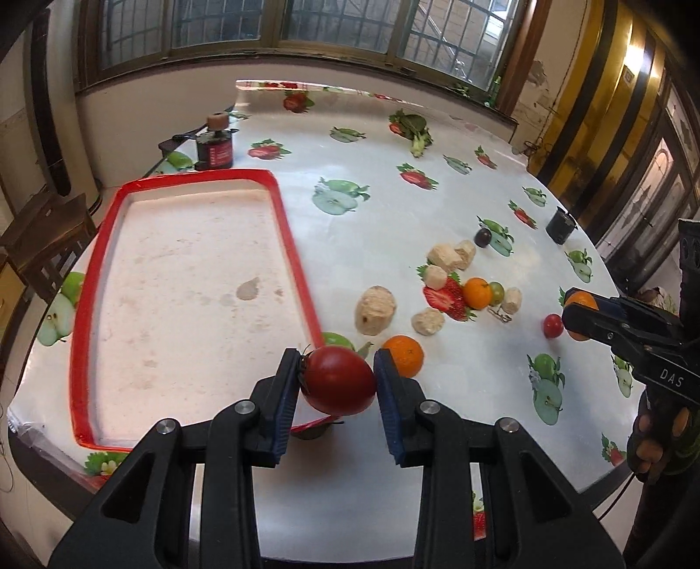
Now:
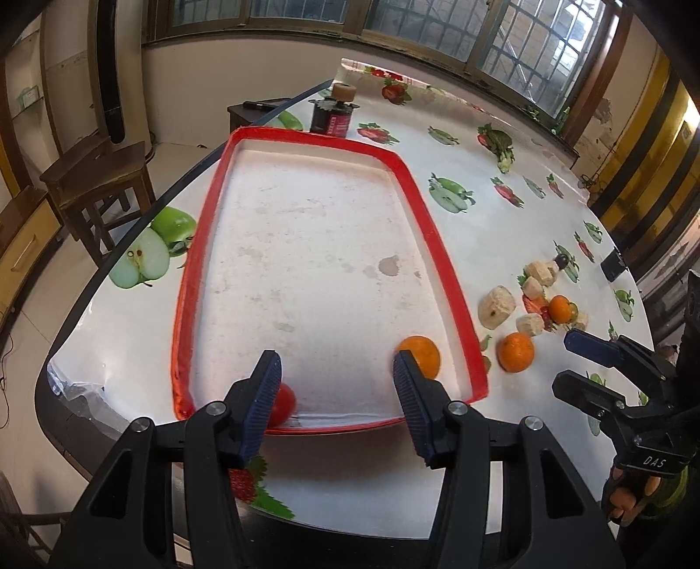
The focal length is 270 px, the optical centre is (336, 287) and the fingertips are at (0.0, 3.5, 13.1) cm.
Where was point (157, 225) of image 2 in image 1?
[65, 290]
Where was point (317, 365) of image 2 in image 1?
[175, 394]
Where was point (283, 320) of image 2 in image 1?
[149, 357]
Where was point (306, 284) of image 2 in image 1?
[168, 323]
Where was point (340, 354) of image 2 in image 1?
[194, 382]
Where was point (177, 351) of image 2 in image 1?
[72, 393]
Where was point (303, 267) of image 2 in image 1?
[167, 307]
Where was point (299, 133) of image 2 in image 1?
[177, 175]
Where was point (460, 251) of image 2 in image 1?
[338, 256]
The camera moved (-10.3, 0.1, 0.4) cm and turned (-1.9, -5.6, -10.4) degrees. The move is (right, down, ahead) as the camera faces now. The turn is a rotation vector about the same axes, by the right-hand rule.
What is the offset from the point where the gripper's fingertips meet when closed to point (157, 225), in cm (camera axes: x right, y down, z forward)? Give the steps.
Same point in image 1: (65, 290)
Lens distortion: too large to triangulate
Estimated depth ≈ 19.1 cm
Right of the camera ≈ -15.4 cm
Down from the camera ≈ -5.3 cm
From the fingertips = (right, down, depth) − fingertips = (-15.4, -5.3, 19.1) − (0.0, 3.5, 13.1) = (-15.4, -8.8, 6.0) cm
Between the fingers? no
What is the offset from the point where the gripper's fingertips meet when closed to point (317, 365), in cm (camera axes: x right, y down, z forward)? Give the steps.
Same point in image 1: (175, 394)
Lens distortion: too large to triangulate
Estimated depth ≈ 17.4 cm
Right of the camera ≈ -1.3 cm
Down from the camera ≈ 5.2 cm
From the fingertips = (right, down, depth) − fingertips = (-1.3, 5.2, 17.4) − (0.0, 3.5, 13.1) = (-1.3, 1.7, 4.3) cm
Between the fingers? no
